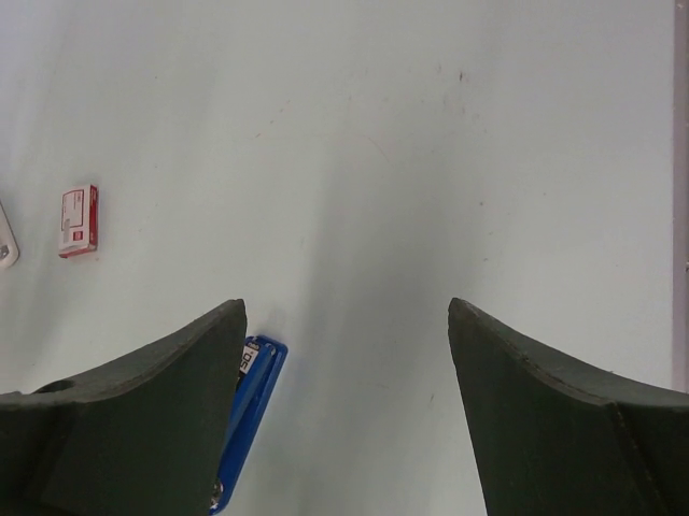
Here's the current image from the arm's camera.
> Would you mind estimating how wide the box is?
3.6 cm.
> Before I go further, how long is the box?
7.4 cm.
